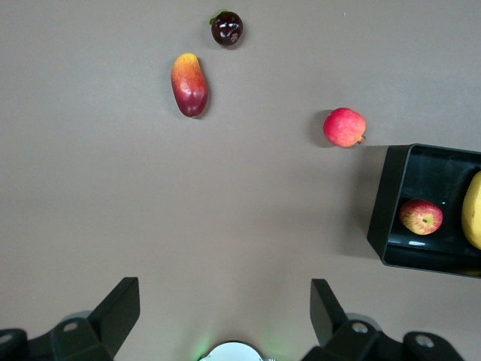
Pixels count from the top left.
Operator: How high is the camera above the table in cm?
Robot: The camera is 63.8 centimeters above the table.
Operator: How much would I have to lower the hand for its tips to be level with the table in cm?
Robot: The fingertips are 48.9 centimeters off the table.
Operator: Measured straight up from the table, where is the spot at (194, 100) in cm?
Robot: Relative to the table, the height of the spot at (194, 100) is 5.0 centimeters.
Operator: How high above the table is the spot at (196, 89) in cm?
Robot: The spot at (196, 89) is 5.1 centimeters above the table.
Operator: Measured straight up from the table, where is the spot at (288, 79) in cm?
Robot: Relative to the table, the height of the spot at (288, 79) is 0.0 centimeters.
